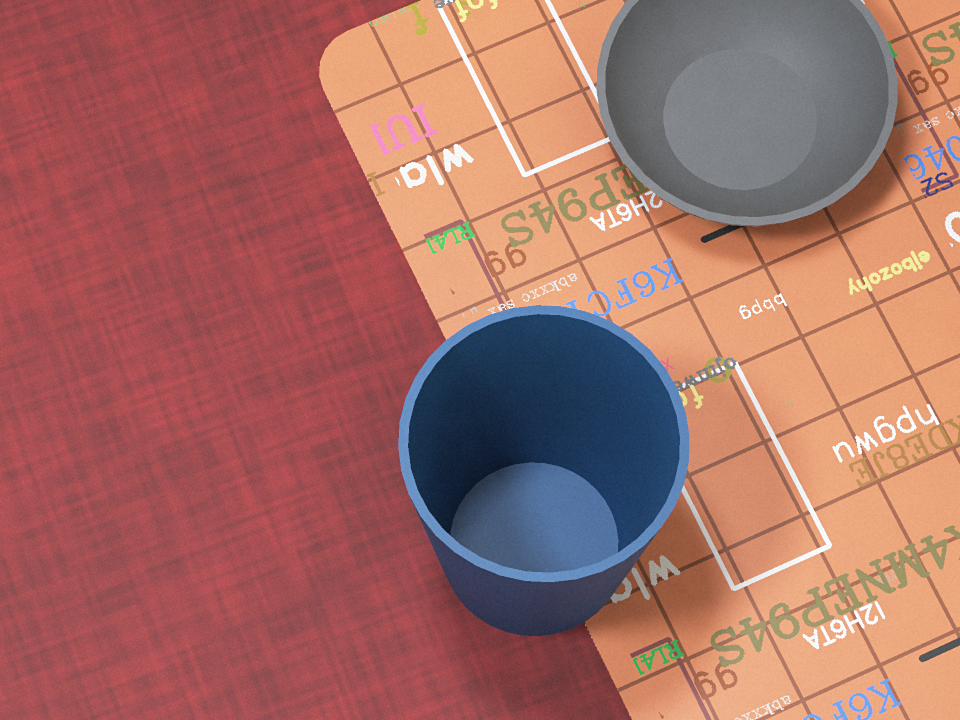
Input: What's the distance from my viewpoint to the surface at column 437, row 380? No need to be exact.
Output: 1094 millimeters
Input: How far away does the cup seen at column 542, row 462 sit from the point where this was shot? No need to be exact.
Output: 1187 millimeters
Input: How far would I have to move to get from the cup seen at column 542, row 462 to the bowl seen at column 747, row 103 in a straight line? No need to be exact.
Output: 151 millimeters
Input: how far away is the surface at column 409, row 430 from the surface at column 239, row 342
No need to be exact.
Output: 144 millimeters
